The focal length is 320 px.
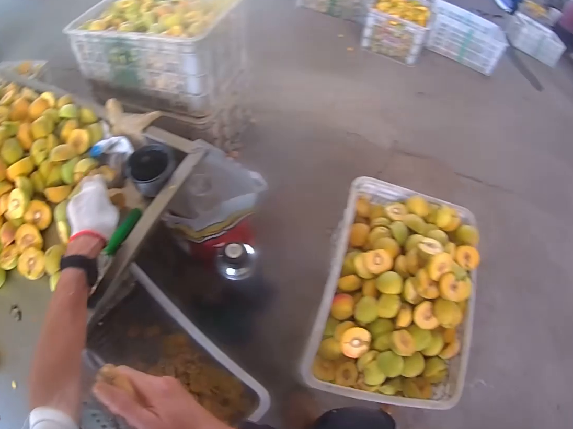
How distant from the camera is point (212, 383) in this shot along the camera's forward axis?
2.525 ft

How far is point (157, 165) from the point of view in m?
0.57

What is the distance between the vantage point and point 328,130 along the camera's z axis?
1429 mm

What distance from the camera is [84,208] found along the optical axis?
44.5 centimetres

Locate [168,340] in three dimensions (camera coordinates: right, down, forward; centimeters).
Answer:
(-33.1, 36.2, 81.9)

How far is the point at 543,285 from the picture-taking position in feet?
4.28

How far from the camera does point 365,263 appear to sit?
2.278 feet

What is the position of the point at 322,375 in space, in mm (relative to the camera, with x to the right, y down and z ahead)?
(79, 362, 650)

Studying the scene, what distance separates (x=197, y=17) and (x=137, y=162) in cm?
51.7

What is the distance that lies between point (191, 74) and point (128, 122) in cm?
23.9

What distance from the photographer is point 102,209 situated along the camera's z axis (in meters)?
0.46

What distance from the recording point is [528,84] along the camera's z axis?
1547 mm

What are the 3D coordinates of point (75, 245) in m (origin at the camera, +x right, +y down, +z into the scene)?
(-0.319, 0.053, 0.409)

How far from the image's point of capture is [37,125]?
0.57 metres
